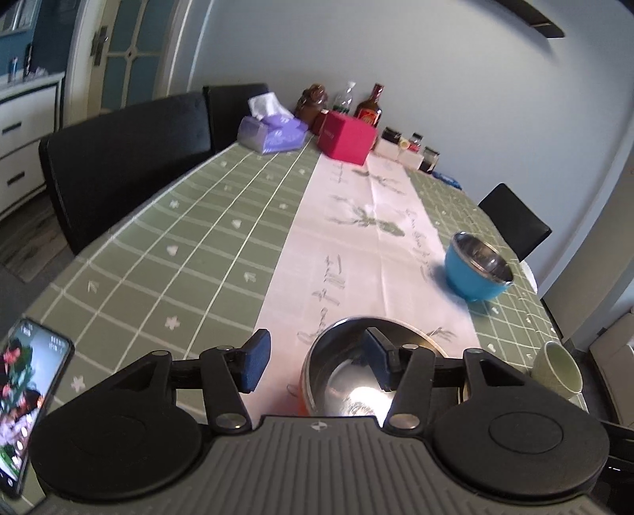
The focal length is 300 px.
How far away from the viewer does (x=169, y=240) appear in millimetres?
332

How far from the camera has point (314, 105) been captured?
94.2 centimetres

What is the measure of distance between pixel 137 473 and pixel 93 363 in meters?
0.219

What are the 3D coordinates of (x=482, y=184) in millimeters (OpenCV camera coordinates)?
(739, -364, 1152)

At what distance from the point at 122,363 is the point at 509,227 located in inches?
40.40

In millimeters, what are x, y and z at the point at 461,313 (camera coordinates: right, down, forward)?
(219, 75, 412)

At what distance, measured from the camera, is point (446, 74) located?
36.09 inches

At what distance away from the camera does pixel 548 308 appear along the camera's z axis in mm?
2274

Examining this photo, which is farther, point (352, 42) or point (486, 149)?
point (486, 149)

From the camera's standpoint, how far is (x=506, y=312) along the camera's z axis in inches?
18.22

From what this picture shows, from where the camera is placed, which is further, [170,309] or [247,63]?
[247,63]

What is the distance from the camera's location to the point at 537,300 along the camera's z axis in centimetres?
55.2

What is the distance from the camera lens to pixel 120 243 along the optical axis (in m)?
0.296

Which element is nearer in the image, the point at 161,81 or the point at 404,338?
the point at 404,338

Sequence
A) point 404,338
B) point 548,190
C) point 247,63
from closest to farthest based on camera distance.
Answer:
point 404,338
point 247,63
point 548,190

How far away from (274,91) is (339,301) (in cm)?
103.2

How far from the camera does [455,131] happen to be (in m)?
1.045

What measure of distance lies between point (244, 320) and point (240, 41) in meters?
1.183

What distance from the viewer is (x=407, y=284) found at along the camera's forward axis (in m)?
0.426

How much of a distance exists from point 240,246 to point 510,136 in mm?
1259

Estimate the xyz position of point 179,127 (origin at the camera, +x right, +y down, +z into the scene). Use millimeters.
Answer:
(-273, -270, 491)

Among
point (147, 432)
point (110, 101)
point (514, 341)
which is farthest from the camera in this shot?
point (110, 101)

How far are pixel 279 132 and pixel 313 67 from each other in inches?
21.74
